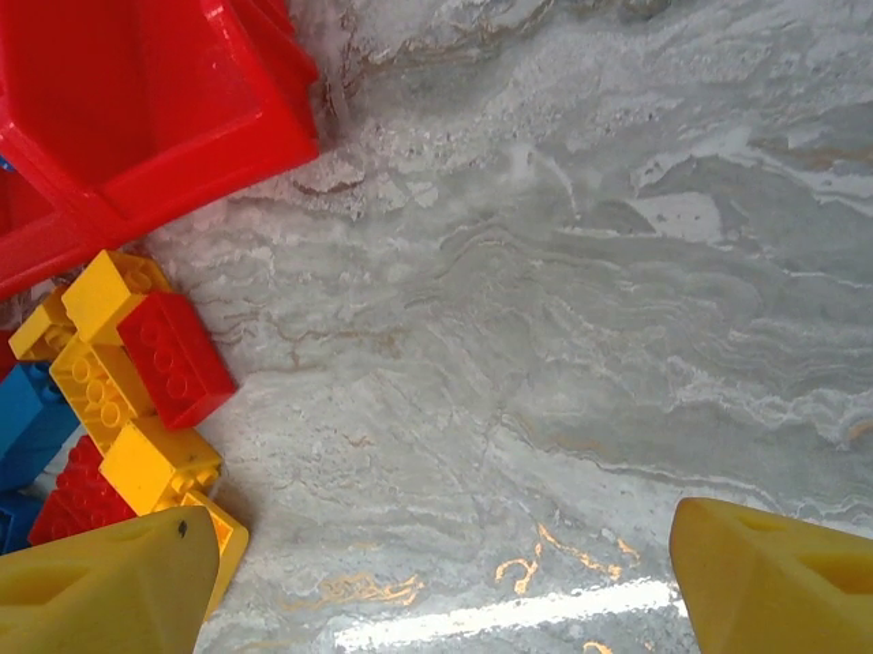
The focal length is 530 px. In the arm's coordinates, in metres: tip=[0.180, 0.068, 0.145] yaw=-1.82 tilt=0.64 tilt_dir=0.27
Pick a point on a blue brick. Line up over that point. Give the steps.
Blue brick: at (37, 418)
Spot straight below the gripper: (556, 445)
Offset right in the picture ≈ -0.265 m
Offset up in the picture ≈ 0.011 m
Picture right, in the arm's axes = (cos(yaw), sin(yaw)) = (cos(-1.82), sin(-1.82)) = (-0.247, -0.969)
Picture up, in the arm's axes = (-sin(yaw), cos(yaw)) = (0.969, -0.247)
Move = offset right × picture right + offset up × picture up = -0.265 × (-0.247, -0.969) + 0.011 × (0.969, -0.247) = (0.076, 0.254) m
New position = tip + move = (0.180, 0.068) + (0.076, 0.254) = (0.256, 0.322) m
Distance to move = √(0.076² + 0.254²) = 0.265 m
Lined up before moving (within 0.02 m)? 0.265 ≥ 0.02, so no
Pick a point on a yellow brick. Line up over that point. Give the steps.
Yellow brick: at (116, 279)
Spot straight below the gripper: (556, 445)
Offset right in the picture ≈ -0.208 m
Offset up in the picture ≈ 0.081 m
Picture right, in the arm's axes = (cos(yaw), sin(yaw)) = (cos(-1.82), sin(-1.82)) = (-0.247, -0.969)
Picture up, in the arm's axes = (-sin(yaw), cos(yaw)) = (0.969, -0.247)
Move = offset right × picture right + offset up × picture up = -0.208 × (-0.247, -0.969) + 0.081 × (0.969, -0.247) = (0.130, 0.182) m
New position = tip + move = (0.180, 0.068) + (0.130, 0.182) = (0.310, 0.250) m
Distance to move = √(0.130² + 0.182²) = 0.224 m
Lined up before moving (within 0.02 m)? 0.224 ≥ 0.02, so no
